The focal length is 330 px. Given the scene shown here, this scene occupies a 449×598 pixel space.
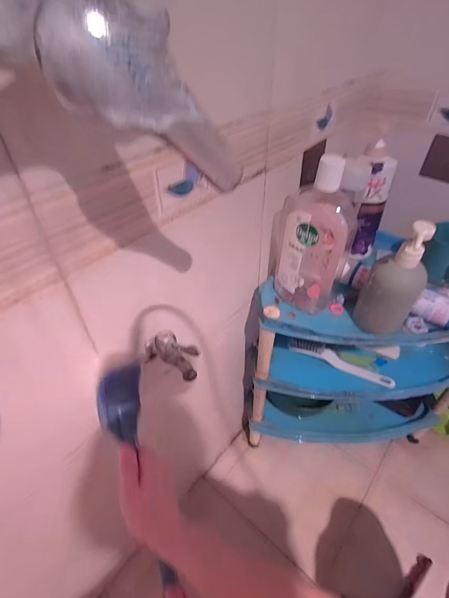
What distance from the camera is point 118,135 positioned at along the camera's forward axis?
0.291m

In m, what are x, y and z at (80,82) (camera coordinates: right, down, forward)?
(-0.064, -0.096, 0.145)

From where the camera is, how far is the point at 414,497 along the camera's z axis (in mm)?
821

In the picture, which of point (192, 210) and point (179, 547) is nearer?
point (192, 210)

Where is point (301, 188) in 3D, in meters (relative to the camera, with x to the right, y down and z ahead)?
(0.138, -0.198, 0.588)

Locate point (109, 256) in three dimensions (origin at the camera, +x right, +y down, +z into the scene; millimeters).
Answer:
(-121, -44, 342)

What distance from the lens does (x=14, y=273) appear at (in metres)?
0.278

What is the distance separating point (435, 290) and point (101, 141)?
562 mm

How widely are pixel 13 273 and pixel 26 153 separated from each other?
9.8 cm

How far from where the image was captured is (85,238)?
312 millimetres

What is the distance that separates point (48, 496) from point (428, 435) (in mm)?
952

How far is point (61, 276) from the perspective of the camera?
313 mm

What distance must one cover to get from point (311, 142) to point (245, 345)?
0.421m

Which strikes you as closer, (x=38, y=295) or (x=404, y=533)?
(x=38, y=295)

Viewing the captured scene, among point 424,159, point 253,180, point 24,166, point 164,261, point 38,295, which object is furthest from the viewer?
point 424,159

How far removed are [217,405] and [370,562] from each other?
1.557 ft

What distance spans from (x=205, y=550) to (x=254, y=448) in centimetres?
26.2

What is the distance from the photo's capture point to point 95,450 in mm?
472

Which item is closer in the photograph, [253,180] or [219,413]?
[253,180]

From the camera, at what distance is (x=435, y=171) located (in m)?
0.622

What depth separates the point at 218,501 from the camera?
804 mm

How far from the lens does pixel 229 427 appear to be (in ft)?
2.918

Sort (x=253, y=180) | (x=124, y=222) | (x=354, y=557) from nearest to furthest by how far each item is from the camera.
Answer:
(x=124, y=222)
(x=253, y=180)
(x=354, y=557)
